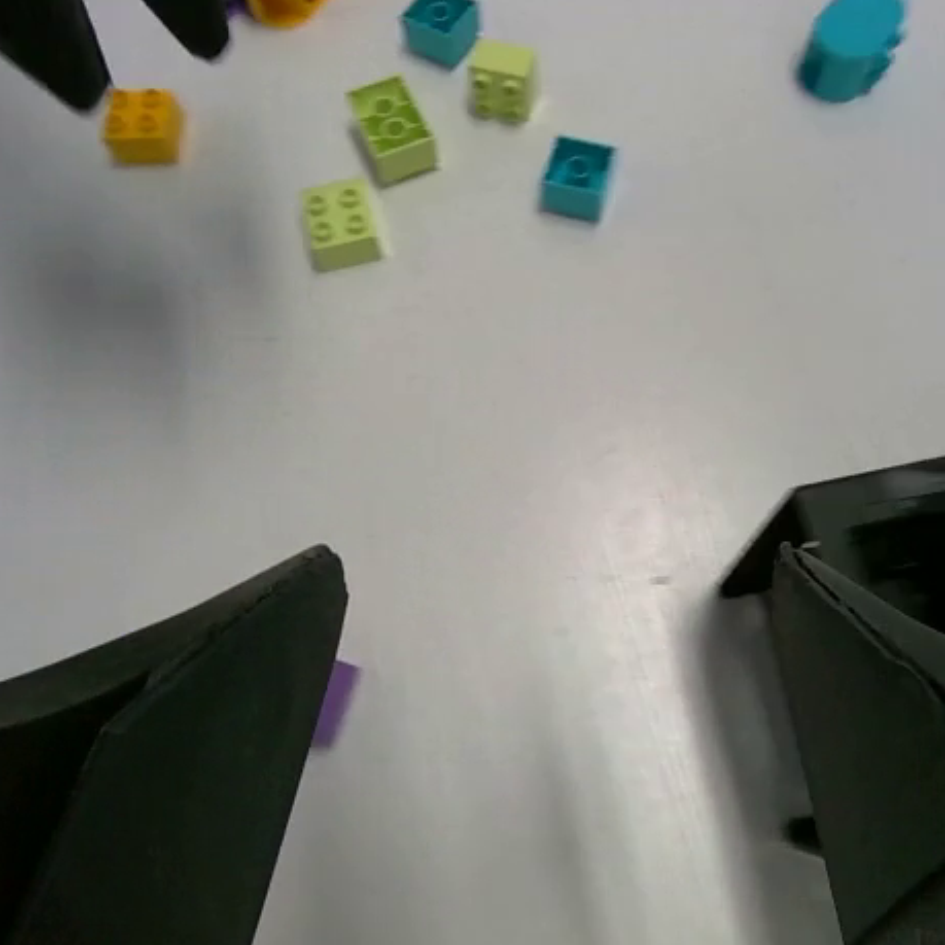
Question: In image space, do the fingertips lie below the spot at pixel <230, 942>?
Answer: no

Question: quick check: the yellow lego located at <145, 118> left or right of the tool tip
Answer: left

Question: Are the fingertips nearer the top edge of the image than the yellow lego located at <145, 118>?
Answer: no

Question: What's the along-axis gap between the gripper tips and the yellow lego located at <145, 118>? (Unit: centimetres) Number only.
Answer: 32

